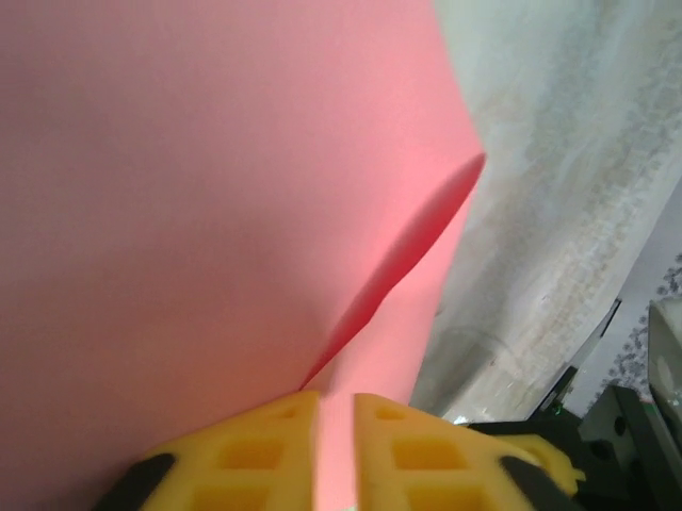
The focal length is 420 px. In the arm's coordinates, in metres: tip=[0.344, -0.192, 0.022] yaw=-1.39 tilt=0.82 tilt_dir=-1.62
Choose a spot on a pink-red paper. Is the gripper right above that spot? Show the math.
Pink-red paper: pixel (240, 178)
Spot straight below the gripper: (327, 403)
Gap right in the image: about -0.012 m
Gap up in the image: about 0.058 m
Image right, in the arm's axes = (cos(yaw), sin(yaw)) = (cos(-1.39), sin(-1.39)) = (0.180, -0.984)
Image up, in the arm's axes = (-sin(yaw), cos(yaw)) = (0.984, 0.180)
Move = gap right * image right + gap up * image up = -0.012 * (0.180, -0.984) + 0.058 * (0.984, 0.180) = (0.055, 0.022) m
Goal = tip + move = (0.344, -0.192) + (0.055, 0.022) = (0.399, -0.170) m
Length of the move = sqrt(0.055^2 + 0.022^2) = 0.059 m
Lined up (within 0.02 m)? 0.059 >= 0.02, so no
